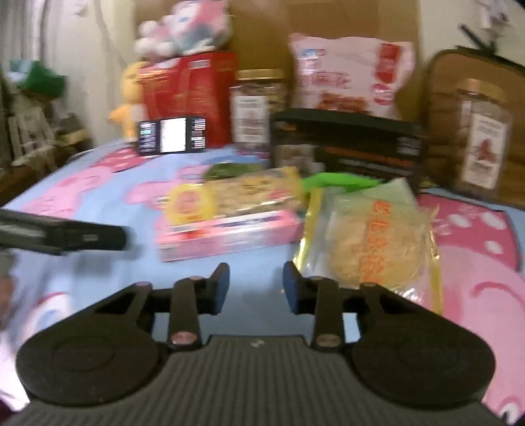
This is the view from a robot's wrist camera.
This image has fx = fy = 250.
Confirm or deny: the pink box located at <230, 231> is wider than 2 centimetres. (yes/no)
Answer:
yes
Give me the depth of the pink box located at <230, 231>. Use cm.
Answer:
19.9
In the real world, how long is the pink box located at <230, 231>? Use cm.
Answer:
12.0
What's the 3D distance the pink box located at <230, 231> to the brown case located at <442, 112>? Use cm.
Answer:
44.5
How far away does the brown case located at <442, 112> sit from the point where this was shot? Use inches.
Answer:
13.1
